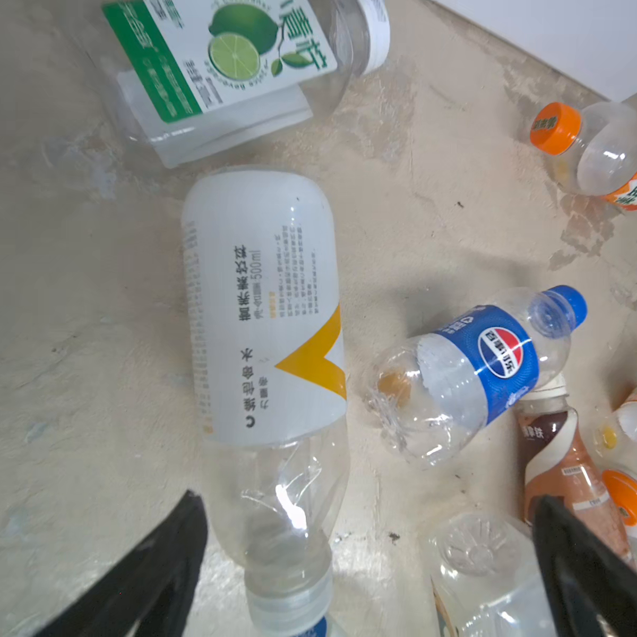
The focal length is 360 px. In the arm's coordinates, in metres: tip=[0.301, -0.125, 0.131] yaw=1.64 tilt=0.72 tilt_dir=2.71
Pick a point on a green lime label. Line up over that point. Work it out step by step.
Green lime label: pixel (214, 54)
Where the gripper would land: (311, 460)
Offset right in the image: about -0.045 m
Offset up in the image: about 0.172 m
Image right, in the arm's axes = (cos(yaw), sin(yaw)) = (cos(1.64), sin(1.64)) = (-0.069, 0.998)
Image up, in the arm's axes = (-sin(yaw), cos(yaw)) = (-0.998, -0.069)
Move = offset right * image right + offset up * image up = -0.045 * (-0.069, 0.998) + 0.172 * (-0.998, -0.069) = (-0.169, -0.057) m
Goal = tip + move = (0.301, -0.125) + (-0.169, -0.057) = (0.132, -0.182) m
Length of the move = sqrt((-0.169)^2 + (-0.057)^2) = 0.178 m
Lined up before the move (within 0.02 m)? 0.178 >= 0.02, so no
